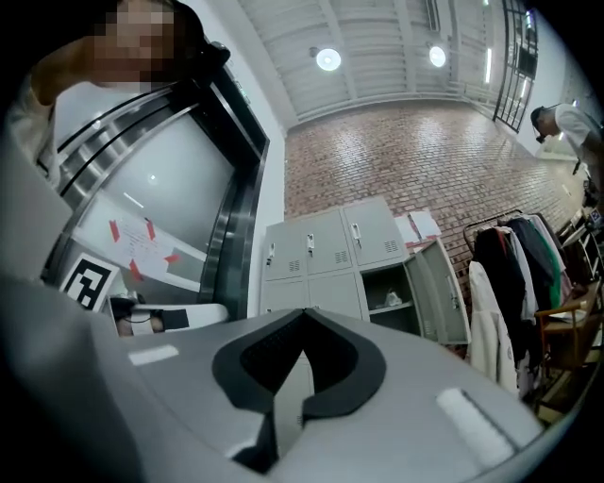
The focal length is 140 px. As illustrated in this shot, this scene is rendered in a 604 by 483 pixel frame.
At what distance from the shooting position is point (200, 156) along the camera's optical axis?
34.23 inches

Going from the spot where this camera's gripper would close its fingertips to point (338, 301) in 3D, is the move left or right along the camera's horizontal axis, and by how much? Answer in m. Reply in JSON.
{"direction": "right", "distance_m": 0.185}

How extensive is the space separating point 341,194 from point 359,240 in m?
0.891

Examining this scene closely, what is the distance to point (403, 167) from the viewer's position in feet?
4.499

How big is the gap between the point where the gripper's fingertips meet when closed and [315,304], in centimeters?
68.0

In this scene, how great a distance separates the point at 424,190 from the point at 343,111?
2.895 m

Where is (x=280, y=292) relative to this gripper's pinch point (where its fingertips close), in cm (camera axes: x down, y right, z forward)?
(26.3, -12.8, 71.0)

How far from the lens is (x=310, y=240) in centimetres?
91.1

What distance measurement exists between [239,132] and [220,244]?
1035 millimetres

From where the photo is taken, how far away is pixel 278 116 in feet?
9.115

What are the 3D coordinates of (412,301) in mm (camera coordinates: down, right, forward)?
(309, 550, 582)

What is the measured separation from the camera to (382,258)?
70.1 cm

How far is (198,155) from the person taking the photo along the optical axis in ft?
2.798

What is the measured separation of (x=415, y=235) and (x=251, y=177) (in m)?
1.536

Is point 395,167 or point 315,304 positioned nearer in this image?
point 315,304

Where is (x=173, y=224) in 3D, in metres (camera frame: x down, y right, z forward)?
(-0.090, -0.731, 0.635)

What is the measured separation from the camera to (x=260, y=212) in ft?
3.845

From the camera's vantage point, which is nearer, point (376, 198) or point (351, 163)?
point (376, 198)

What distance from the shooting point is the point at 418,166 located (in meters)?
1.300

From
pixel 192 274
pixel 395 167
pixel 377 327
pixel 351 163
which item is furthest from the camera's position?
pixel 351 163

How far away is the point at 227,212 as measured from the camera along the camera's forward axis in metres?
1.046

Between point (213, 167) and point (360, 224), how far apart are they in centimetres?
121.7

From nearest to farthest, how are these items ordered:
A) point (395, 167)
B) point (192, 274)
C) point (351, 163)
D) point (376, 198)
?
1. point (192, 274)
2. point (376, 198)
3. point (395, 167)
4. point (351, 163)

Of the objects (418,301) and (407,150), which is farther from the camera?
(407,150)

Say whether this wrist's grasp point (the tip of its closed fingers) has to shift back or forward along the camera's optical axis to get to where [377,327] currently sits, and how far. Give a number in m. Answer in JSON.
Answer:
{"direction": "back", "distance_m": 0.037}

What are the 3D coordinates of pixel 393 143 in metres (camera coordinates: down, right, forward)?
(-1.364, 1.268, 1.598)

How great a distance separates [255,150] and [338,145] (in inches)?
54.70
